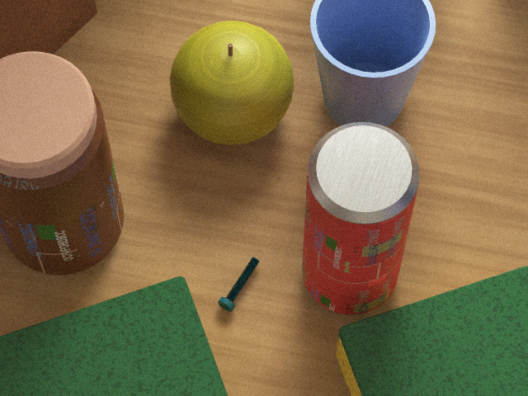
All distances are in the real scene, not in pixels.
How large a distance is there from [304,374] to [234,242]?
0.278 ft

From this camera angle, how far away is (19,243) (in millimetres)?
792

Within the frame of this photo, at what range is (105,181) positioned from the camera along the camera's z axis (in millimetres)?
762

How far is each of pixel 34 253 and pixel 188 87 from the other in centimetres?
12.2

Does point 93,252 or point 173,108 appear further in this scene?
point 173,108

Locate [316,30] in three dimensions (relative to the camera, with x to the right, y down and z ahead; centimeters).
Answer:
(2.8, -8.9, 79.5)

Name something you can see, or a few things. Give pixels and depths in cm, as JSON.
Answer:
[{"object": "cup", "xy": [370, 49], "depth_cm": 86.6}, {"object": "can", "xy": [357, 216], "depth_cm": 69.8}]

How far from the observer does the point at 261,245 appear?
835 millimetres

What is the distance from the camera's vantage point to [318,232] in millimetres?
734

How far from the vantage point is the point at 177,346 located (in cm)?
77.2

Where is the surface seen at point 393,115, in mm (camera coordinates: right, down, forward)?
(74, -47, 852)

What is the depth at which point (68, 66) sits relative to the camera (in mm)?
723

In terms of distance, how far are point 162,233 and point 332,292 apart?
0.109 metres

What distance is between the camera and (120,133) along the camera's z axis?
863 mm

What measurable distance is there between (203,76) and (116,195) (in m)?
0.080

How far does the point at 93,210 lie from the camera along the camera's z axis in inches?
30.26

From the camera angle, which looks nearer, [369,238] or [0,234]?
[369,238]

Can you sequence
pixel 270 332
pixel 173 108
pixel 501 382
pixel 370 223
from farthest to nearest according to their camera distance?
pixel 173 108 > pixel 270 332 > pixel 501 382 > pixel 370 223
